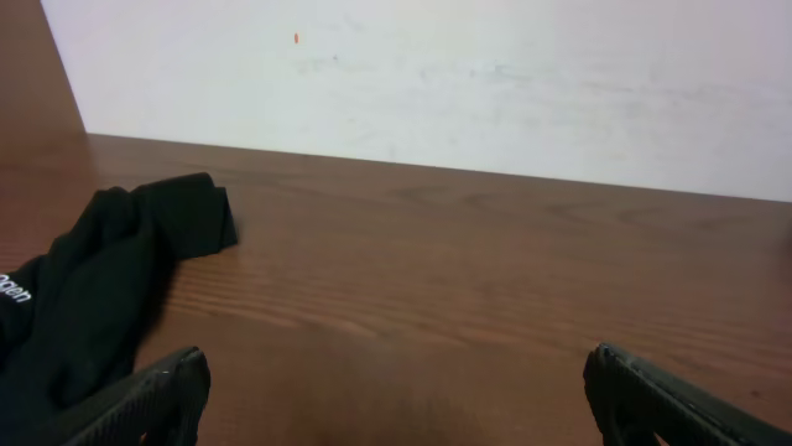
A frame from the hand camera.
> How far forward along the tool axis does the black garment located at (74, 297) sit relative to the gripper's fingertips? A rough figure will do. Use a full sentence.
The gripper's remaining advance to be level with the black garment located at (74, 297) is 6 in.
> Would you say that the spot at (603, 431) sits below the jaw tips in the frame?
Yes.
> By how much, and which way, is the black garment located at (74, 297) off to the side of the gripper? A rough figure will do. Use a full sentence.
Compared with the fingertips, the black garment located at (74, 297) sits off to the side by 9 in to the left.
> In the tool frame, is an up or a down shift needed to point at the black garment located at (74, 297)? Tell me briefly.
The gripper should go down.
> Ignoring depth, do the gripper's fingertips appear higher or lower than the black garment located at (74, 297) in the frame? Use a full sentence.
In the frame, the gripper's fingertips appear lower than the black garment located at (74, 297).
